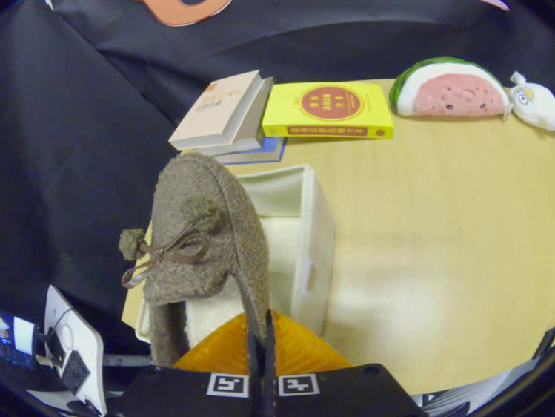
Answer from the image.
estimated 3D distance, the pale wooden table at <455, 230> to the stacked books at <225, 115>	51 centimetres
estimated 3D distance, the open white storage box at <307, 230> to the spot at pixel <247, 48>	72 centimetres
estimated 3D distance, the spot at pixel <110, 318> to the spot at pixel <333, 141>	116 centimetres
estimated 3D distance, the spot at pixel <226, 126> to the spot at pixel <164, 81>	57 centimetres
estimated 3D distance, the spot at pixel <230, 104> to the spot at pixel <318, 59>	38 centimetres
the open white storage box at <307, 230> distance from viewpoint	23 centimetres
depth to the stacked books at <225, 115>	46 centimetres
